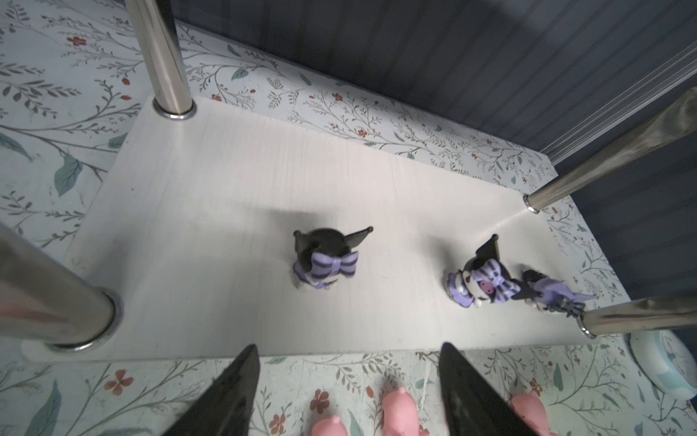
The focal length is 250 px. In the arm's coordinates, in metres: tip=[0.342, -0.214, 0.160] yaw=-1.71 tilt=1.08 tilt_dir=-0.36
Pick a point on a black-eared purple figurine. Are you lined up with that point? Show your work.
Black-eared purple figurine: pixel (482, 283)
Where the gripper would land if lowered vertically: (281, 375)
Error right in the image ≈ 0.134 m
Error up in the image ≈ 0.055 m
Image right, in the arm's axes = (cos(yaw), sin(yaw)) = (cos(-1.71), sin(-1.71)) = (-0.139, -0.990)
Image up, in the arm's axes = (-sin(yaw), cos(yaw)) = (0.990, -0.139)
Move = error right × image right + error up × image up = 0.134 × (-0.139, -0.990) + 0.055 × (0.990, -0.139) = (0.036, -0.140) m
New position = tip + move = (0.342, -0.214) + (0.036, -0.140) = (0.378, -0.354) m
Distance to move = √(0.036² + (-0.140)²) = 0.145 m
Lined up (within 0.02 m)? 0.145 ≥ 0.02, so no
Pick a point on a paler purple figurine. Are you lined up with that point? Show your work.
Paler purple figurine: pixel (555, 298)
Where the gripper would land if lowered vertically: (281, 375)
Error right in the image ≈ 0.241 m
Error up in the image ≈ 0.057 m
Image right, in the arm's axes = (cos(yaw), sin(yaw)) = (cos(-1.71), sin(-1.71)) = (-0.139, -0.990)
Image up, in the arm's axes = (-sin(yaw), cos(yaw)) = (0.990, -0.139)
Move = error right × image right + error up × image up = 0.241 × (-0.139, -0.990) + 0.057 × (0.990, -0.139) = (0.023, -0.247) m
New position = tip + move = (0.342, -0.214) + (0.023, -0.247) = (0.365, -0.461) m
Distance to move = √(0.023² + (-0.247)²) = 0.248 m
Lined up (within 0.02 m)? 0.248 ≥ 0.02, so no
